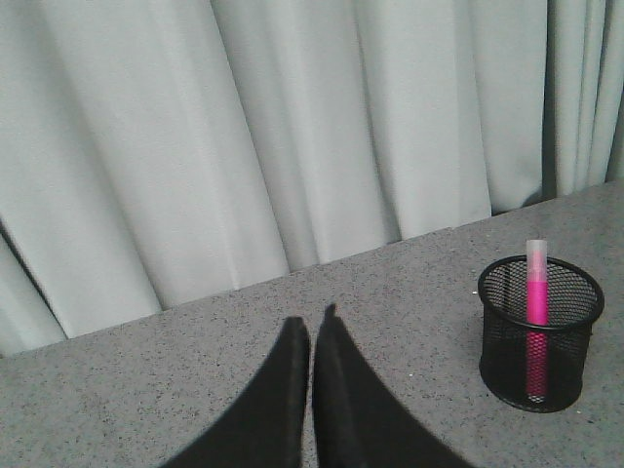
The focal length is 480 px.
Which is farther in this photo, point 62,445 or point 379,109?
point 379,109

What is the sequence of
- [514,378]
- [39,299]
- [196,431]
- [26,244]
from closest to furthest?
[514,378] < [196,431] < [26,244] < [39,299]

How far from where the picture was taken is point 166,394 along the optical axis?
0.464 m

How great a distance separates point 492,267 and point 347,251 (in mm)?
232

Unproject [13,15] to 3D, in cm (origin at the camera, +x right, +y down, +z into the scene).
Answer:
(-25.5, -17.0, 41.2)

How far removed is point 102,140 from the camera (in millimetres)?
503

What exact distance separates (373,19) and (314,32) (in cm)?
7.0

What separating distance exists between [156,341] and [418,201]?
351 mm

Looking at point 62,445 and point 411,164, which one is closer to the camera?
point 62,445

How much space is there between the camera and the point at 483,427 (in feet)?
1.277

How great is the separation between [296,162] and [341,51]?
130mm

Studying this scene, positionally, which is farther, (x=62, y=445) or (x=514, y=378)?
(x=62, y=445)

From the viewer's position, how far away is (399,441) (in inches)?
2.62

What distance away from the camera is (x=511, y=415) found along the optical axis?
15.54 inches

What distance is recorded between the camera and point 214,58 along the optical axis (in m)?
0.454

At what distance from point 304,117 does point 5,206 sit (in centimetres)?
30.3

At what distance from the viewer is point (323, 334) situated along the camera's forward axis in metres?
0.102

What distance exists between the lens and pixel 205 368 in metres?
0.485

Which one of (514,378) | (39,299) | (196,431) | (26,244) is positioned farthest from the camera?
(39,299)

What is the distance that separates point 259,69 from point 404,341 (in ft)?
1.033

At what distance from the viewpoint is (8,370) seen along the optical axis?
523mm

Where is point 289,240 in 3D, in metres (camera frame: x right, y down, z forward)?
(-0.030, 0.033, 0.607)

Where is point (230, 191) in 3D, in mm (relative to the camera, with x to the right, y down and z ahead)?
(-88, -25, 514)
